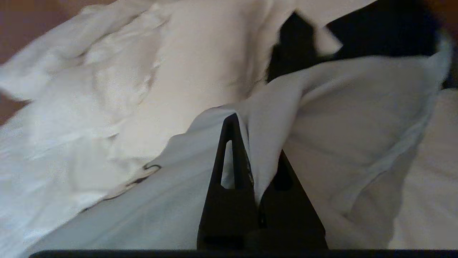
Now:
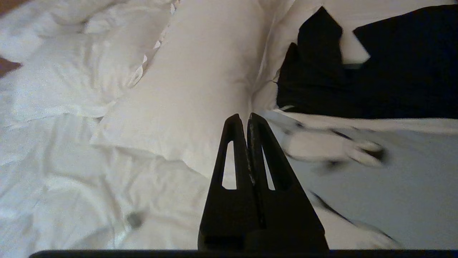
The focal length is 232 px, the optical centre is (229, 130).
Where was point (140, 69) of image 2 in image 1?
[144, 87]
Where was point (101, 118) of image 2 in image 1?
[114, 136]
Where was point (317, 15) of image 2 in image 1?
[292, 17]
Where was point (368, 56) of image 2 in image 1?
[340, 45]
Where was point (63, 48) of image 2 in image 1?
[71, 80]
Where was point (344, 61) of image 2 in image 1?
[318, 54]
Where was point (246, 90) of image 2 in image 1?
[239, 91]
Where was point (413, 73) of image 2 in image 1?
[379, 55]
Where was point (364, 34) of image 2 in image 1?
[334, 28]
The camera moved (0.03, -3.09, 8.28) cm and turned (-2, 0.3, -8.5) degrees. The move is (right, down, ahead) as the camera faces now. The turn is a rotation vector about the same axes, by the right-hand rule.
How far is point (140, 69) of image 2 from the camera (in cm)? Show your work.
Match in image 1: (144, 87)
Lens distortion: small
With the camera's turn undone = (144, 87) rotated by (2, -0.3, 8.5) degrees = (150, 66)
Disparity in x = 150 - 140 = 10 px
Pixels from centre = 150 - 229 = -79 px
Depth = (focal length * move right - pixels from centre * move ahead) / disparity = (232 * 0.03 - (-79) * 8.28) / 10 = (6.96 - (-654.12)) / 10 = 661.08 / 10 = 66.1 cm
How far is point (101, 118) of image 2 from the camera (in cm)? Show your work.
Match in image 1: (114, 136)
Lens distortion: small
With the camera's turn undone = (114, 136) rotated by (2, -0.3, 8.5) degrees = (113, 111)
Disparity in x = 113 - 101 = 12 px
Pixels from centre = 113 - 229 = -116 px
Depth = (focal length * move right - pixels from centre * move ahead) / disparity = (232 * 0.03 - (-116) * 8.28) / 12 = (6.96 - (-960.48)) / 12 = 967.44 / 12 = 80.6 cm
